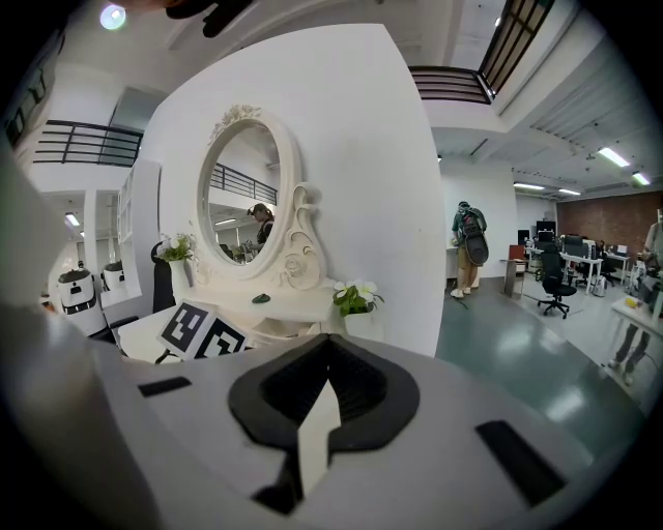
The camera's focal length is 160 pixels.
From where the picture was taken, the spot at column 361, row 229 is about 446 mm away.
The camera is separated from the spot at column 439, row 155 by 2369 mm.
Measured from the camera, the farther of the spot at column 209, row 138 and the spot at column 367, row 333 is the spot at column 209, row 138.
A straight line from the spot at column 209, row 138 to the spot at column 367, row 333 would be 973 mm long.
The estimated depth of the spot at column 244, row 284 from the camera is 541 mm.
